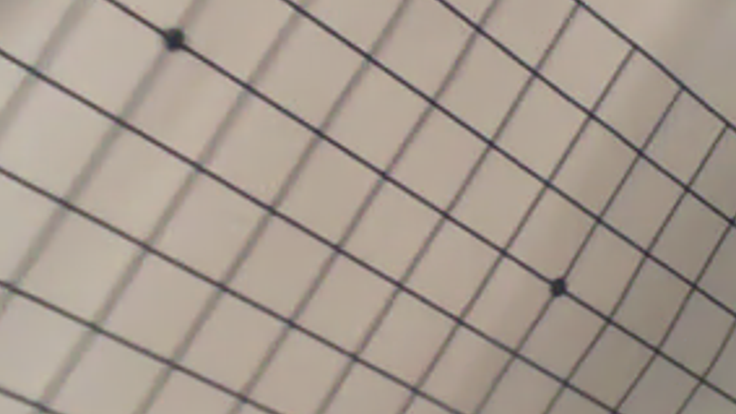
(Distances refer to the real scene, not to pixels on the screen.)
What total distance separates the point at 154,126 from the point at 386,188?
0.211 feet

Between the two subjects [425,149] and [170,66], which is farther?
[425,149]

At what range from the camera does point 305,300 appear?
0.315 meters

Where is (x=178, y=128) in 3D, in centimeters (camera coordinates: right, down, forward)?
(-4.6, -1.9, 29.2)

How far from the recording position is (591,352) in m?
0.354

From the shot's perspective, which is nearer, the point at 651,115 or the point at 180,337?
the point at 180,337

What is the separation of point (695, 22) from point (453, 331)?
0.116 m

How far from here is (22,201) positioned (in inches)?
11.10

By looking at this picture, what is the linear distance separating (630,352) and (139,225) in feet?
0.519

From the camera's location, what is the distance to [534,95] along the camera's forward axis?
0.327m

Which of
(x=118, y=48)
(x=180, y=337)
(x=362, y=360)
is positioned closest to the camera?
(x=118, y=48)

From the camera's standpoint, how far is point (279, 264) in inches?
12.19

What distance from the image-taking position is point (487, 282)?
335 millimetres

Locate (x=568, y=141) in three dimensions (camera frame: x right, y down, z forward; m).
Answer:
(0.058, -0.019, 0.335)

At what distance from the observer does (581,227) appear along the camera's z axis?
343 mm

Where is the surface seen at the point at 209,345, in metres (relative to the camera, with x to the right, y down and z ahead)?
(-0.041, 0.036, 0.307)

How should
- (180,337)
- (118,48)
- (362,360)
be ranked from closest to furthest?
(118,48) → (180,337) → (362,360)

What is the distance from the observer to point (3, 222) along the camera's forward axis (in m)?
0.282

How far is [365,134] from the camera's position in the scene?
0.311m

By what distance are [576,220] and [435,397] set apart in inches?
2.60

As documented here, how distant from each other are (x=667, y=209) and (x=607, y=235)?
0.88 inches

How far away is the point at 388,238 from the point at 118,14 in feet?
0.302

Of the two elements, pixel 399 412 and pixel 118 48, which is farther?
pixel 399 412
